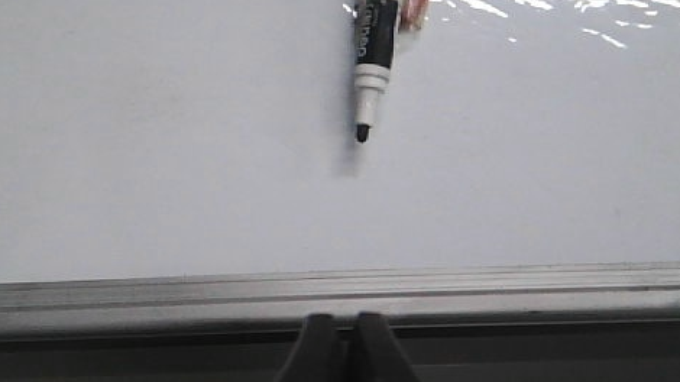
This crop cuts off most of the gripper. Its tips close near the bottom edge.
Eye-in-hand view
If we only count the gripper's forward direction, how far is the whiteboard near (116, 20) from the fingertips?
approx. 20.6 centimeters

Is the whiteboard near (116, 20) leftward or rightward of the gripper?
left

